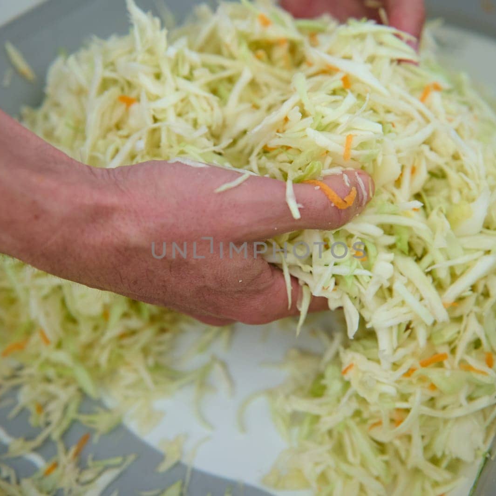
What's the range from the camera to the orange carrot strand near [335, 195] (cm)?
28.0
